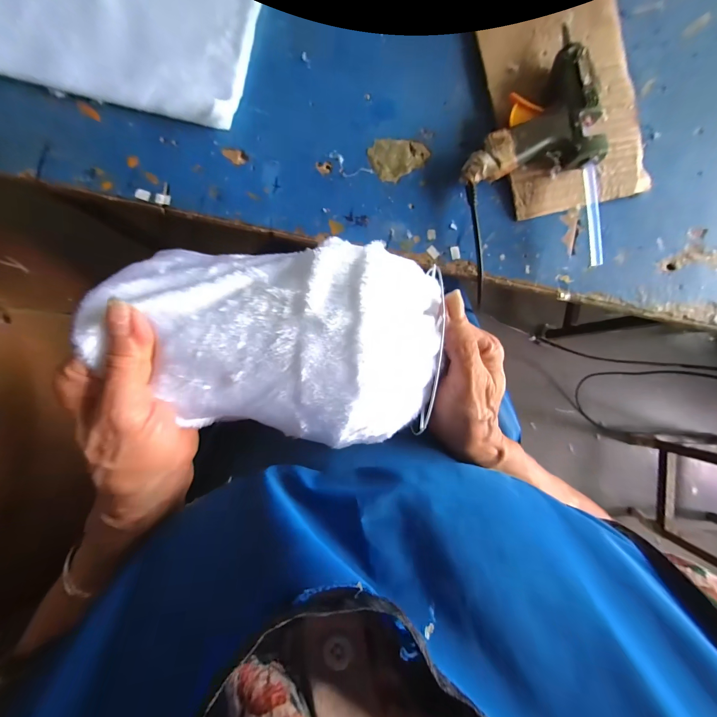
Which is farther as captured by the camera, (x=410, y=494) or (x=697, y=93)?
(x=697, y=93)

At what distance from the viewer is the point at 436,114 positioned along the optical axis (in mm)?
304

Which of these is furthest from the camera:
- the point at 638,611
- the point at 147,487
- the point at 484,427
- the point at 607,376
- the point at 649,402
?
the point at 649,402

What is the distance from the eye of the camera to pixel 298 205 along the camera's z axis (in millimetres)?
296

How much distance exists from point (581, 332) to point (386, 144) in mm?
889

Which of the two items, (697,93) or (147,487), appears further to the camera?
(697,93)

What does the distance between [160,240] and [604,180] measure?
3.446 ft

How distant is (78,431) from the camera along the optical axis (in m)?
0.152

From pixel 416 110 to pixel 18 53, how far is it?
358mm

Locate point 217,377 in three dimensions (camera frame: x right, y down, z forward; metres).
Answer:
(-0.078, 0.011, 0.172)

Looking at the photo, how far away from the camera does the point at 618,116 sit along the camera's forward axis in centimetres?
30.6

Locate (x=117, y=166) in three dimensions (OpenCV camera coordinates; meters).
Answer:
(-0.222, -0.177, 0.287)

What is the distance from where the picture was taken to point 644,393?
110.6cm

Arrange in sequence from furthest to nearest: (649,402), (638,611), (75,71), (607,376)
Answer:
1. (649,402)
2. (607,376)
3. (75,71)
4. (638,611)

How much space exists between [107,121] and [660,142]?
0.540 meters

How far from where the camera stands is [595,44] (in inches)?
12.04

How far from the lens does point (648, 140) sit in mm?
316

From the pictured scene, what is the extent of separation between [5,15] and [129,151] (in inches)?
5.88

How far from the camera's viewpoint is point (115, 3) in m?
0.283

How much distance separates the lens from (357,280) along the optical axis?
0.175 m

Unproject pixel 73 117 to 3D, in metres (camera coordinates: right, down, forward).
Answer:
(-0.262, -0.221, 0.285)

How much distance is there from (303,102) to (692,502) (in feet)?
4.999

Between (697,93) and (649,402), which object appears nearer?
(697,93)
